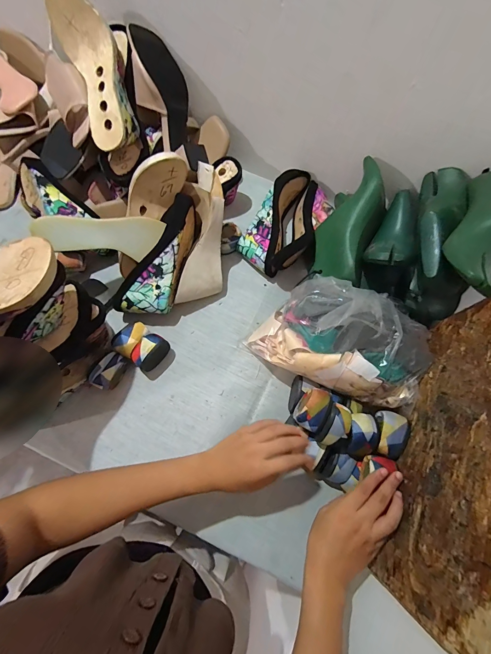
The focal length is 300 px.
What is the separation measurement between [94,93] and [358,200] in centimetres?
45.5

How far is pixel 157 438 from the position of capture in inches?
19.40

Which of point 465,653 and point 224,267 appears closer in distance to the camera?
point 465,653

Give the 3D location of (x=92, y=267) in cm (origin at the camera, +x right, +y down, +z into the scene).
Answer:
(-29.4, -11.6, 57.3)

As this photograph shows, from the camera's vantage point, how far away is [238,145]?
23.53 inches

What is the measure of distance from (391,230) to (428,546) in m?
0.434

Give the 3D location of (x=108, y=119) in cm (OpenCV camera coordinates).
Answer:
(-21.3, -32.5, 46.4)

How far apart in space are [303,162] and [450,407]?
1.656ft

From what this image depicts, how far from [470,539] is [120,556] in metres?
0.342

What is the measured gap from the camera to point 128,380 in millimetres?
521

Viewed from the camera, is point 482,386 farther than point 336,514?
No

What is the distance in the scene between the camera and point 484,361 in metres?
0.347

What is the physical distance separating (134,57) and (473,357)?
2.203ft

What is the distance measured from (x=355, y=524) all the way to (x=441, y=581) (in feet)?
0.308

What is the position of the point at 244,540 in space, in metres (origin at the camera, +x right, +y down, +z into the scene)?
(-0.002, 0.323, 0.450)

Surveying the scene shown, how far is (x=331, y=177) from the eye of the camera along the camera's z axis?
23.79 inches

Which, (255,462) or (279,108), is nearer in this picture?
(255,462)

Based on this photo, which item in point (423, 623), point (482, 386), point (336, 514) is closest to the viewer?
point (423, 623)

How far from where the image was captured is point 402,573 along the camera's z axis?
327 millimetres

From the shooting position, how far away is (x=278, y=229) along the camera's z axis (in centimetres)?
57.1

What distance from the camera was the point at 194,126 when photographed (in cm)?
58.9

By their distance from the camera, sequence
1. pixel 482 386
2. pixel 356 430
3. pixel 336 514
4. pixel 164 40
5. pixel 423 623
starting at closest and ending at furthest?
pixel 423 623 → pixel 482 386 → pixel 336 514 → pixel 356 430 → pixel 164 40

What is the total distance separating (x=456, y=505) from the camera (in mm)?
297
